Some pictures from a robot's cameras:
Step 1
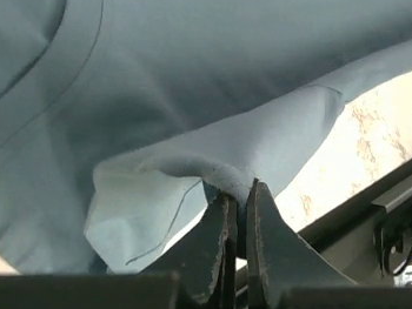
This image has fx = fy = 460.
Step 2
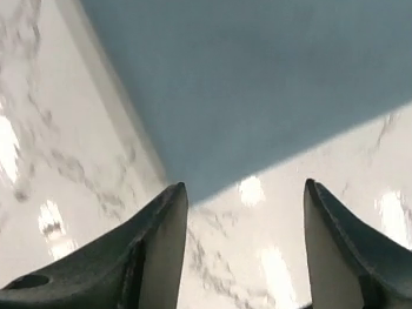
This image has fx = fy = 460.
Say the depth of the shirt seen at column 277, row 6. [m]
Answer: roughly 0.25 metres
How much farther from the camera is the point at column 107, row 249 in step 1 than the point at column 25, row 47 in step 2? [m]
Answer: 0.05 metres
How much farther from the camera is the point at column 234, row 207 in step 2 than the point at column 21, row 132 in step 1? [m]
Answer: 0.04 metres
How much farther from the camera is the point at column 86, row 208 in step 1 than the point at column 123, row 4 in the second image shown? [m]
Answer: 0.05 metres
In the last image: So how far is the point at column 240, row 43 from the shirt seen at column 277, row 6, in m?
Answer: roughly 0.03 metres
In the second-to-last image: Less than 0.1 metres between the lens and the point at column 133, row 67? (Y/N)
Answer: N
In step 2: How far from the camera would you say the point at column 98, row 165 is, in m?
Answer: roughly 0.27 metres
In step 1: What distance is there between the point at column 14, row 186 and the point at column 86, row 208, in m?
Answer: roughly 0.05 metres
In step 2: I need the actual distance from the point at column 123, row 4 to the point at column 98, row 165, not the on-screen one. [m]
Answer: roughly 0.09 metres
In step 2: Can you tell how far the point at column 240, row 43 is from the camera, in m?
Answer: roughly 0.25 metres
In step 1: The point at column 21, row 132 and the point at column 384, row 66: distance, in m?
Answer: roughly 0.35 metres
